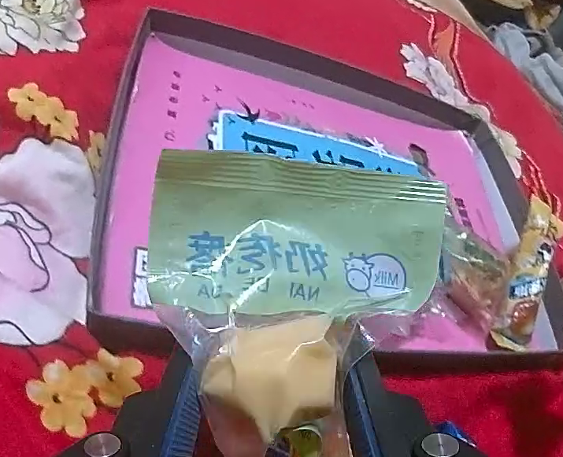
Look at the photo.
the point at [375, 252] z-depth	12 centimetres
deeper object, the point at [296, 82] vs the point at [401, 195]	the point at [296, 82]
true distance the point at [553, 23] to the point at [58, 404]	200 centimetres
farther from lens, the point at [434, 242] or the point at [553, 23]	the point at [553, 23]
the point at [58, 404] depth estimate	16 centimetres
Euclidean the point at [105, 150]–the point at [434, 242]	15 centimetres
